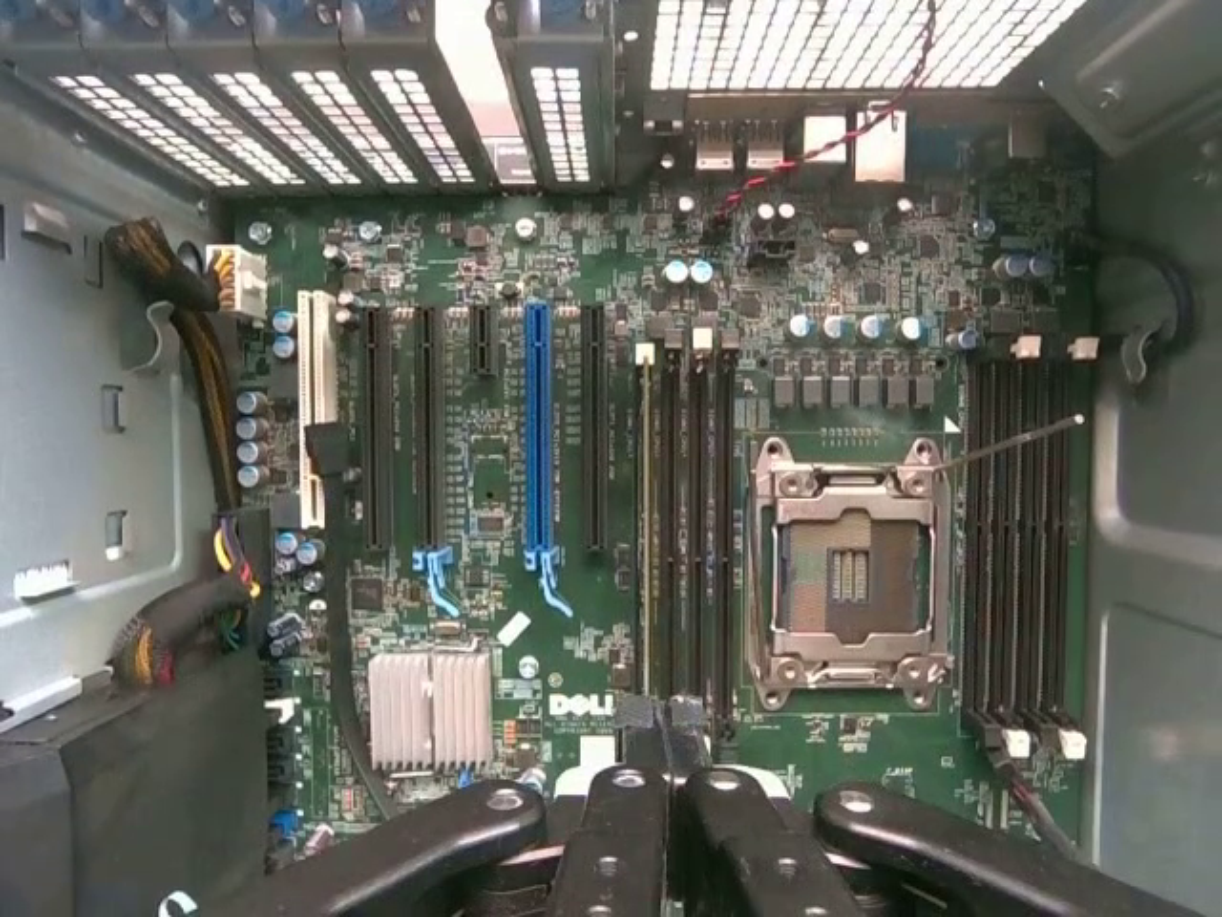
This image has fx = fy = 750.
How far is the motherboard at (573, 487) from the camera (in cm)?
28.4
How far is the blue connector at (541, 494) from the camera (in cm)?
27.0
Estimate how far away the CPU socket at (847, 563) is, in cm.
28.2
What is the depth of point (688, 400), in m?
0.281
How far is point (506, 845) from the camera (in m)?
0.092
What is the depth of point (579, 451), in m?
0.283
